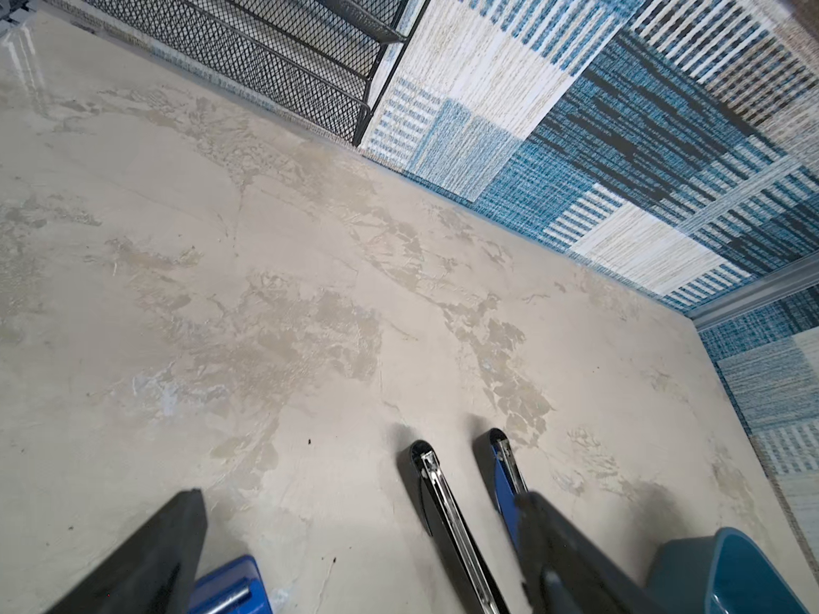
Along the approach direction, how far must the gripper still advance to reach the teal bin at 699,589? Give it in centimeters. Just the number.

11.1

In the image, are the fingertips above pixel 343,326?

no

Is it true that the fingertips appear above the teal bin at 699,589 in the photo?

yes

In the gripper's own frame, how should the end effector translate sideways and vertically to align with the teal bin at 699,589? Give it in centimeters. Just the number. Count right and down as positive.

(29.9, 25.6)

